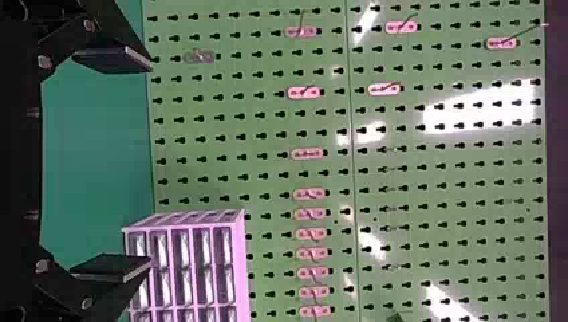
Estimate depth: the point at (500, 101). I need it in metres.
0.722 meters
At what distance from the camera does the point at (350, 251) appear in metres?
0.745 meters
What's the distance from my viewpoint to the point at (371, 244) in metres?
0.721 meters
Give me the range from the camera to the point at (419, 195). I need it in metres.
0.721 meters
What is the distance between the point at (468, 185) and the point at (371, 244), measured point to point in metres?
0.286 meters
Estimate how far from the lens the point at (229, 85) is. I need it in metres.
0.699 meters
